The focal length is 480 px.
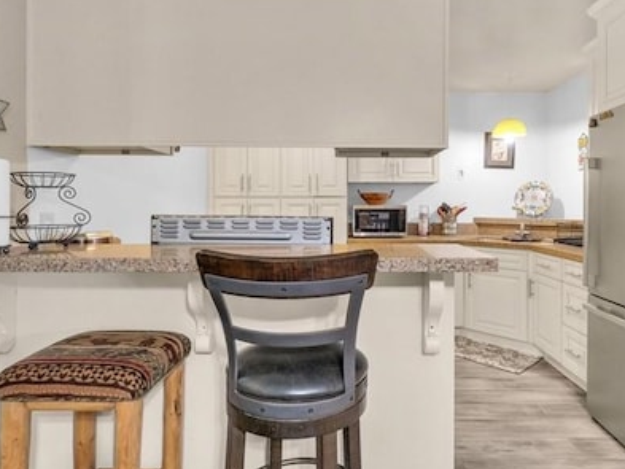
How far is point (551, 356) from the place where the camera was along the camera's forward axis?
134 inches

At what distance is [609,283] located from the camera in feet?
7.31

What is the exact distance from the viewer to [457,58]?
3753 millimetres

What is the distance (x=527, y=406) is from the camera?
2.79 metres

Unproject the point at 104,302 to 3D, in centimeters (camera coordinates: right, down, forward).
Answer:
(-73, 24, 177)

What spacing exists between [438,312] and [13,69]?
1.76m

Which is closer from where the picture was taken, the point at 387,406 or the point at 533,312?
the point at 387,406

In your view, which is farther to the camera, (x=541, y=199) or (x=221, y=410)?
(x=541, y=199)

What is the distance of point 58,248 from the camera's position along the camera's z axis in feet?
5.49

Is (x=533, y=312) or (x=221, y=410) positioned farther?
(x=533, y=312)

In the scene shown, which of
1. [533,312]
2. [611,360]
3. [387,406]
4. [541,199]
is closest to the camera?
[387,406]

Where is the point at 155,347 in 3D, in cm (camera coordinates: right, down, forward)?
(-43, 31, 140)

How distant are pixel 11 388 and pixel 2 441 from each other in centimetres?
14

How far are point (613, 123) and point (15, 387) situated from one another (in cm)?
248

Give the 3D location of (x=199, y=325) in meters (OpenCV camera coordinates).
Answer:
(-0.37, 0.30, 1.65)

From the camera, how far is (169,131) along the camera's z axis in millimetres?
1873

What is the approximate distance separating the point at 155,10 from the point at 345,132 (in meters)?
0.87

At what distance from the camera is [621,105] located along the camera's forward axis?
2.13 metres

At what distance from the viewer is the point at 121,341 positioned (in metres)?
1.46

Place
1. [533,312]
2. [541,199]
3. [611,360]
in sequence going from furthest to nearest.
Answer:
[541,199] > [533,312] > [611,360]

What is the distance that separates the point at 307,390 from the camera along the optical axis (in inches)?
46.4

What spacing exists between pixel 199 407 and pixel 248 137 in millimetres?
1005

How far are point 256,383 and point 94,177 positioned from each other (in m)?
3.64
